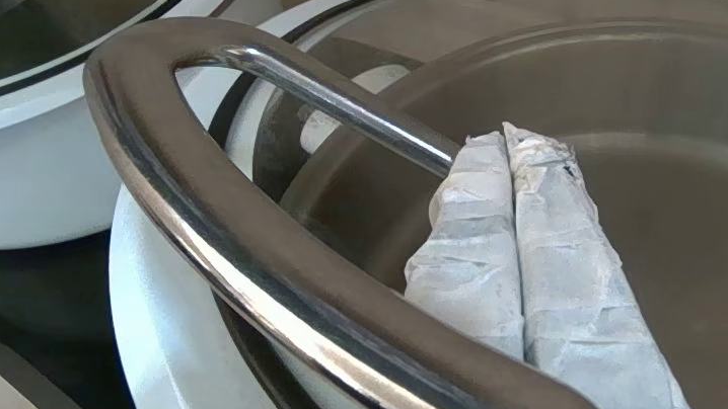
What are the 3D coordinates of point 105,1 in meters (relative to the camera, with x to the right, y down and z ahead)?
(-0.212, -0.170, 0.571)

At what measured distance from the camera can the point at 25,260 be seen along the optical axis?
0.45 m

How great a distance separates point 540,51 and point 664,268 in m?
0.11

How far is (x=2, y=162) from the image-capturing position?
0.39 metres

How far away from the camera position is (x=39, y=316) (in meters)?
0.42

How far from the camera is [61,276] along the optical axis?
43.6 centimetres

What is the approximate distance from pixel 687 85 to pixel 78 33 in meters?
0.48

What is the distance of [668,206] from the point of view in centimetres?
28.5

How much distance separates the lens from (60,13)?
0.57m

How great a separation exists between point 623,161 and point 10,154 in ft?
1.08

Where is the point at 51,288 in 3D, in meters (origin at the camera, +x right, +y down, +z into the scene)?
(-0.190, 0.051, 0.433)

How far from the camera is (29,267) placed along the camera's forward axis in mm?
448

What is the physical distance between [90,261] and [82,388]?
9.3cm

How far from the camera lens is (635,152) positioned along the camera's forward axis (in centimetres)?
30.0

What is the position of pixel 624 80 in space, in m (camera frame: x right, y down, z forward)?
(0.125, -0.060, 0.298)

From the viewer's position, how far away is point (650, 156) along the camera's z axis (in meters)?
0.30
